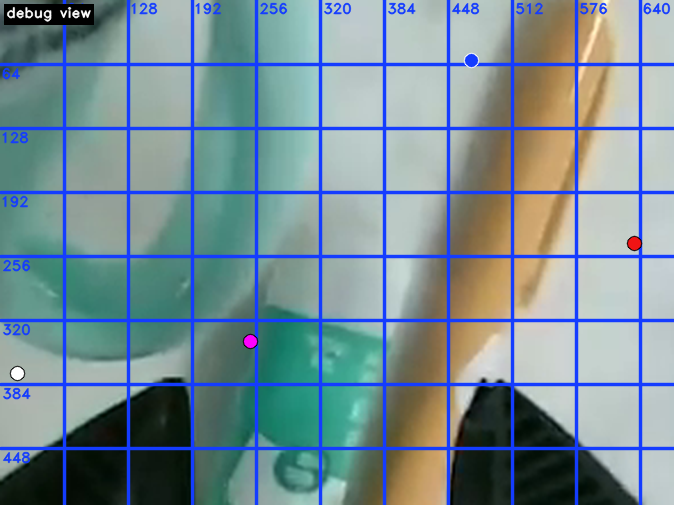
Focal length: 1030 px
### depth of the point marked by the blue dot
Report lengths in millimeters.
It's roughly 166 millimeters from the lens.

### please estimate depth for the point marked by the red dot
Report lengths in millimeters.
172 millimeters or so.

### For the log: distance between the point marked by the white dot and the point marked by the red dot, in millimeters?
Just about 100 millimeters.

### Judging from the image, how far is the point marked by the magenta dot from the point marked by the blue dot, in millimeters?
Straight line: 57 millimeters.

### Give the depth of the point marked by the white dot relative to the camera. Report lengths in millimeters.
Somewhere near 154 millimeters.

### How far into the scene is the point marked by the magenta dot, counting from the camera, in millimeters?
The camera is 161 millimeters from the point marked by the magenta dot.

